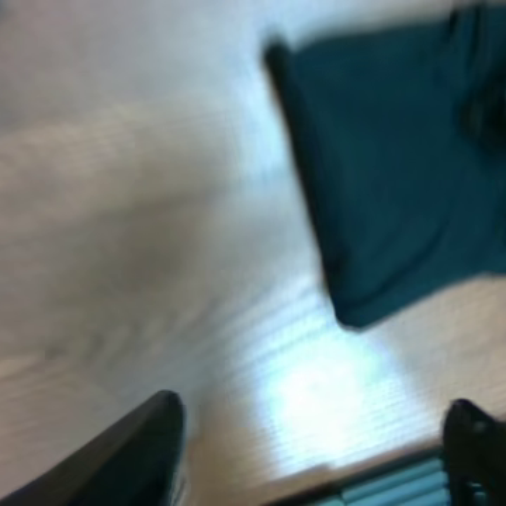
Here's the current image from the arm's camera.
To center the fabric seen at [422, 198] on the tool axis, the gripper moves 87 mm to the right and 53 mm down.
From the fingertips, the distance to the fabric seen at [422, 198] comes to 307 mm.
